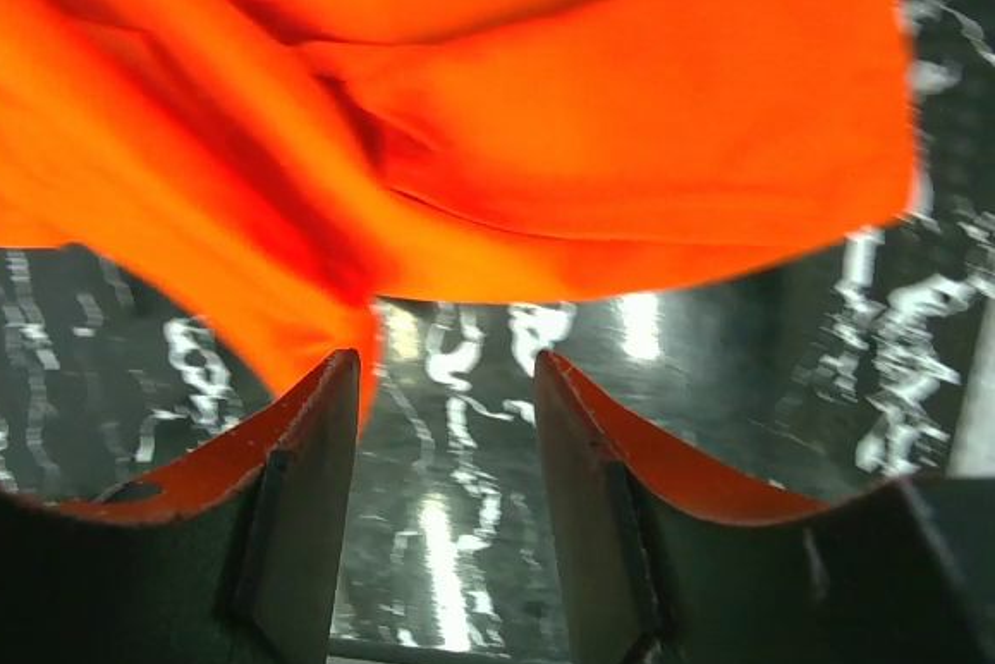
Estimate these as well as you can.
Would a move to the left bring the gripper in line with the orange cloth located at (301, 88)? True or false?

true

How much reach is still needed along the approach axis to get level with the orange cloth in centimetres? Number only.

11.5

